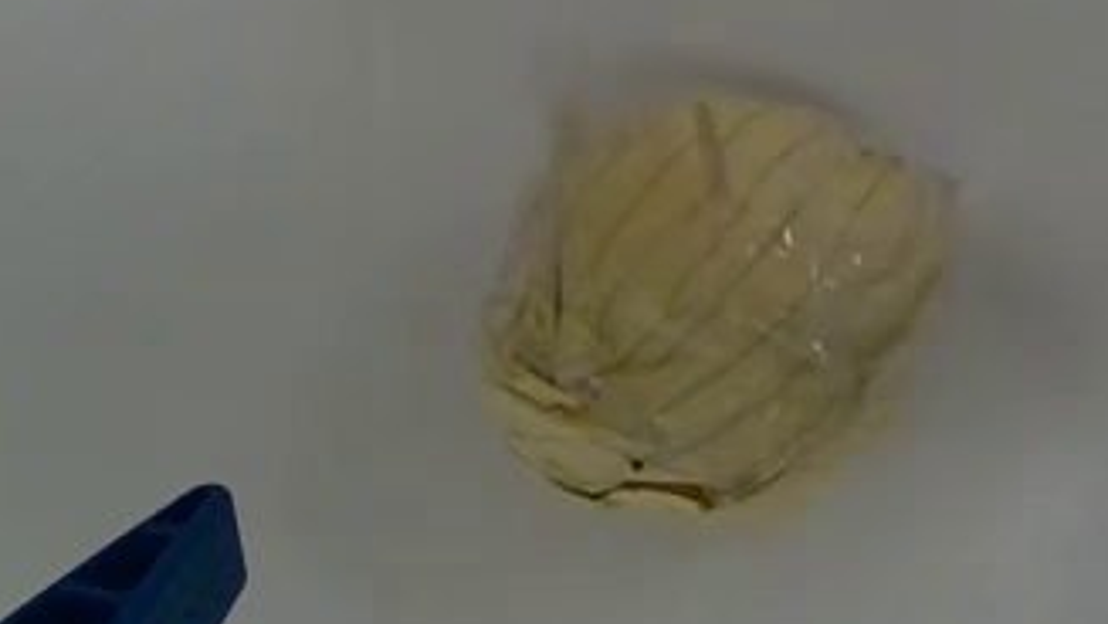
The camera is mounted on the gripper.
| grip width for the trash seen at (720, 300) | 56mm |
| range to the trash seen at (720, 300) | 172mm |
